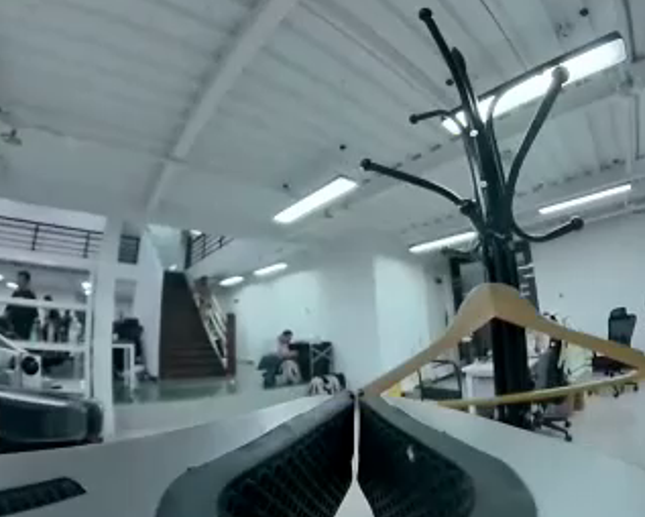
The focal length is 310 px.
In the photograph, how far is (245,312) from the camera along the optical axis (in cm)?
597.1

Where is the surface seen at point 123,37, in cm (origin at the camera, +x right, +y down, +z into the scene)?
(-121.7, -129.6, 142.9)

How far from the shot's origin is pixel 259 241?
193.30 inches

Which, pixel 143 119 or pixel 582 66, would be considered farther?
pixel 143 119

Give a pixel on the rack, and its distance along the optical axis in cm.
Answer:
(489, 200), 39.8 cm

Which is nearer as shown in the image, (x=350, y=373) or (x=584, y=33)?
(x=584, y=33)

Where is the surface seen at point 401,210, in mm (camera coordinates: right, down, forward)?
(1114, -675, 4186)

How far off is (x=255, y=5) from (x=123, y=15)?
2.501 ft

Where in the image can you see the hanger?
(503, 330)

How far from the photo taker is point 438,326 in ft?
15.623

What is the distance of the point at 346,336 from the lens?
15.288ft

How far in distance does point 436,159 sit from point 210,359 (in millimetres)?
5072

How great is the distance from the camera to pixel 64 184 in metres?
3.096

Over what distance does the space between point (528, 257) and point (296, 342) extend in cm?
417.4

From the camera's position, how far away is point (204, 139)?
2.515 metres

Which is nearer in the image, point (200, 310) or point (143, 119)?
point (143, 119)

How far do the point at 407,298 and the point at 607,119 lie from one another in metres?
3.541

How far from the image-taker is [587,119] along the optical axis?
6.616 feet

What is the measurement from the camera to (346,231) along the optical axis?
15.810 feet
